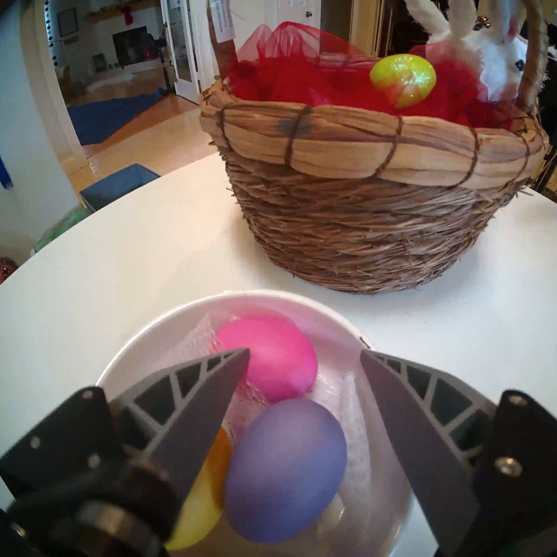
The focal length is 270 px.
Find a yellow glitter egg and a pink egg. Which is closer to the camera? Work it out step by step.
Yellow glitter egg: at (405, 78), depth ≈ 15.1 cm
Pink egg: at (283, 358), depth ≈ 12.2 cm
Comparison: 12.2 < 15.1
Closer to the camera: pink egg
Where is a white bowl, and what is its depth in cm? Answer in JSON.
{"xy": [338, 343], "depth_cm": 13.6}
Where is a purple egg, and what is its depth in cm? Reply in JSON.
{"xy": [288, 463], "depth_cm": 8.5}
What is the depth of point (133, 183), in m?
1.310
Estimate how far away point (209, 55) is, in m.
2.519
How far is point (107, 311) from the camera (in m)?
0.192
